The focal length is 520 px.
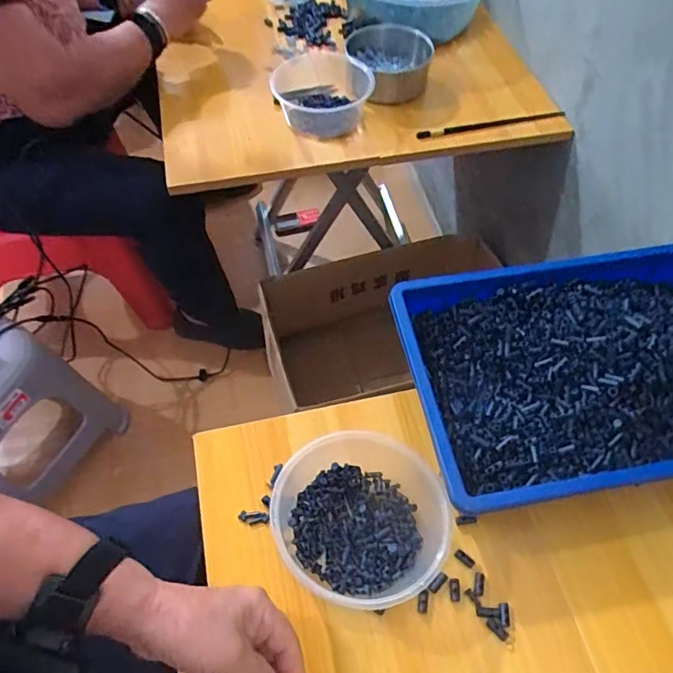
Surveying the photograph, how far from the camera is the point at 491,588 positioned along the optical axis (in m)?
0.42

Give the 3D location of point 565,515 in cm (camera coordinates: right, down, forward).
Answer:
(21.0, 16.6, 45.9)

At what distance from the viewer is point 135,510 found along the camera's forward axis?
501 mm

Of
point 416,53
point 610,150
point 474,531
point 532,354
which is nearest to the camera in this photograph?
point 474,531

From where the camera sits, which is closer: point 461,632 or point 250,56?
point 461,632

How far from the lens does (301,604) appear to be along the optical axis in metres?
0.42

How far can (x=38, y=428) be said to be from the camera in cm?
112.2

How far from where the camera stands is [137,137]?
1242 millimetres

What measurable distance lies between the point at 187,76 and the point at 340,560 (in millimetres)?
907

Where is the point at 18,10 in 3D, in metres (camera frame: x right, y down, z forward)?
(-0.407, -0.412, 0.713)

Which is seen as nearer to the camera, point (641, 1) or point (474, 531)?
point (474, 531)

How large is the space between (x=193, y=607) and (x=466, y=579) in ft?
0.75

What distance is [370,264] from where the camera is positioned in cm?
112.3

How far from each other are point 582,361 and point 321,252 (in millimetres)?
796

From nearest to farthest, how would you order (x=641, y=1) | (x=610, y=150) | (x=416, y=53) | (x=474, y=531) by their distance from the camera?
1. (x=474, y=531)
2. (x=641, y=1)
3. (x=610, y=150)
4. (x=416, y=53)

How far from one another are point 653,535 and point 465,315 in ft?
0.90

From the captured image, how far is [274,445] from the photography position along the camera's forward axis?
19.96 inches

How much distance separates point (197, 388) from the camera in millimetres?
1153

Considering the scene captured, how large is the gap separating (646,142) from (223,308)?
0.82 m

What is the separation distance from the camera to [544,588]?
427 mm

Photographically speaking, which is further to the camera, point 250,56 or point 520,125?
point 250,56

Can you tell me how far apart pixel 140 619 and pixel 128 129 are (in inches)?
45.43

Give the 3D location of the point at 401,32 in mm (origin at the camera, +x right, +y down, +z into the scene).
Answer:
(101, -463, 857)
